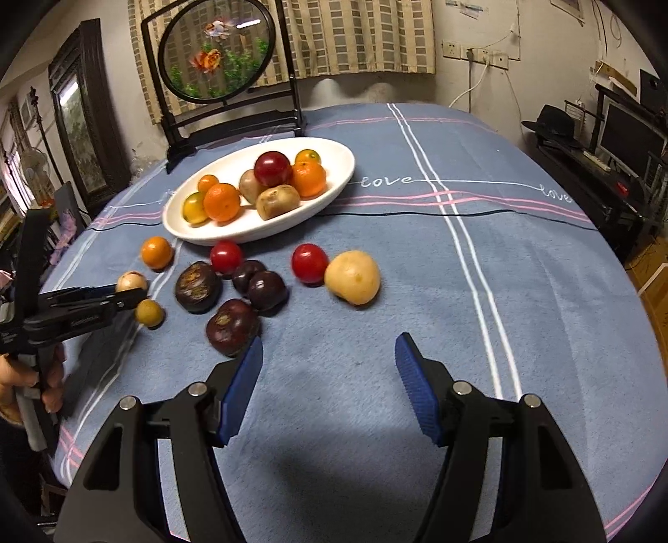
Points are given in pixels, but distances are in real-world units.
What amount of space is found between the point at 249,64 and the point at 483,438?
0.656m

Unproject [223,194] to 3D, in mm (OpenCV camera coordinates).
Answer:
(-117, -85, 254)

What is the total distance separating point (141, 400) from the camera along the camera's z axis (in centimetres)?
14.2

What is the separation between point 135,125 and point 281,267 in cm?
169.0

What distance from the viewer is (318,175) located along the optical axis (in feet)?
0.882

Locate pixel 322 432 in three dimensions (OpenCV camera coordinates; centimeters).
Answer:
(-0.4, 9.0, 12.5)

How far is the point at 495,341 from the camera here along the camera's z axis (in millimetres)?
144

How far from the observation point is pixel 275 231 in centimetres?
23.3

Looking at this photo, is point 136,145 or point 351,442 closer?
point 351,442

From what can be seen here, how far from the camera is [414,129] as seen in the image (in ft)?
1.349

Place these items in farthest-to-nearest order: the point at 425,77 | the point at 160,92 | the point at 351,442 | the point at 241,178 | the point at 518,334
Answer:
the point at 425,77, the point at 160,92, the point at 241,178, the point at 518,334, the point at 351,442

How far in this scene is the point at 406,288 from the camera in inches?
7.36

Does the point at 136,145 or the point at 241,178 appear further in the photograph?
the point at 136,145

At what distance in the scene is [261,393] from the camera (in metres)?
0.145

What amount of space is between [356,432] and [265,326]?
0.099 m

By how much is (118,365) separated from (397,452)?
0.780 ft

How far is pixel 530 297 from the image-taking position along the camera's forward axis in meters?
0.160
